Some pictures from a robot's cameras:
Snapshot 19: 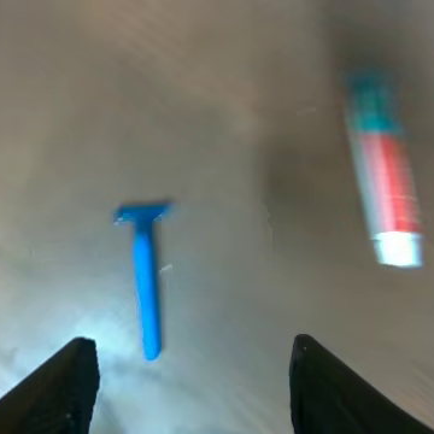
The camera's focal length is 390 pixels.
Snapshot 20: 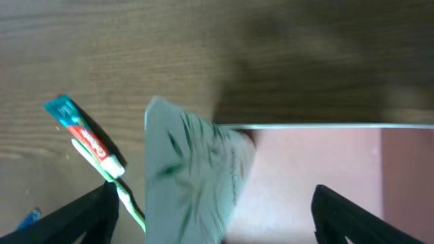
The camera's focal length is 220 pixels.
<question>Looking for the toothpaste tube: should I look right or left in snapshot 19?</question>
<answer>Right</answer>
